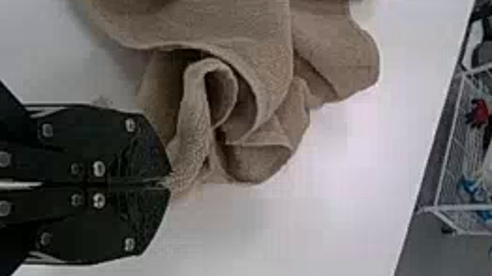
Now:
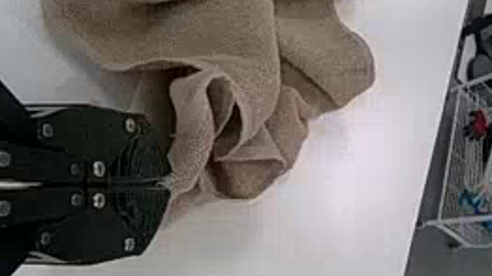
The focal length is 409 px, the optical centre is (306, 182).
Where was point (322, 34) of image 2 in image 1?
[330, 25]
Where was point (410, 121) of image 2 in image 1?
[412, 113]
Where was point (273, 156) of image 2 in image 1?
[280, 143]
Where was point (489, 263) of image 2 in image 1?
[482, 251]
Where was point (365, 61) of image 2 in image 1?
[371, 58]
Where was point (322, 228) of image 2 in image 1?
[321, 216]
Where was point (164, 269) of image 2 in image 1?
[169, 251]
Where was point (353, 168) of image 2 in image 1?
[355, 158]
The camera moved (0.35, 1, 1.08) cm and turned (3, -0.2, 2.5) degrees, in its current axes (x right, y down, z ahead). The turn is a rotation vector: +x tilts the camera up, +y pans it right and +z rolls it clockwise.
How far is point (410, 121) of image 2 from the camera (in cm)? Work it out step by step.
In image 1: (412, 113)
Lens distortion: small
With the camera's turn undone = (412, 113) rotated by (-3, 0.2, -2.5) degrees = (410, 130)
Disparity in y = 130 − 121 = 9 px, too small to triangulate
Depth ≈ 51.3 cm
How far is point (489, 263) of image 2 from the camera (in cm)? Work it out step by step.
In image 1: (482, 251)
Lens distortion: small
With the camera's turn undone = (482, 251) rotated by (-3, 0.2, -2.5) degrees = (489, 265)
Disparity in y = 265 − 263 = 2 px, too small to triangulate
Depth ≈ 201.1 cm
